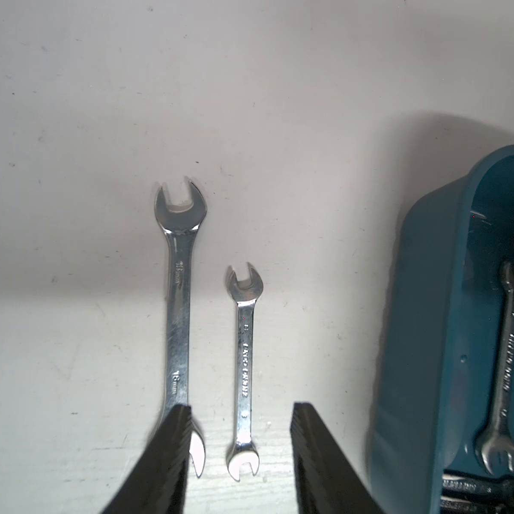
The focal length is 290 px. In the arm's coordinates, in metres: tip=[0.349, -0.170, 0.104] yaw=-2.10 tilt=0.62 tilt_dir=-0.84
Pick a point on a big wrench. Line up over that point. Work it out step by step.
Big wrench: at (492, 443)
Going straight down, the gripper lands at: (214, 353)
Gap right in the picture ~ 0.203 m
Gap up in the picture ~ -0.069 m
Picture right, in the arm's axes = (cos(yaw), sin(yaw)) = (cos(-2.10), sin(-2.10)) = (-0.505, -0.863)
Picture up, in the arm's axes = (-sin(yaw), cos(yaw)) = (0.863, -0.505)
Move = gap right * picture right + gap up * picture up = 0.203 * (-0.505, -0.863) + (-0.069) * (0.863, -0.505) = (-0.162, -0.140) m
Target = tip + move = (0.349, -0.170) + (-0.162, -0.140) = (0.187, -0.310) m
Length of the move = sqrt((-0.162)**2 + (-0.140)**2) = 0.214 m
Lined up to begin with (within 0.02 m)? 0.214 >= 0.02, so no
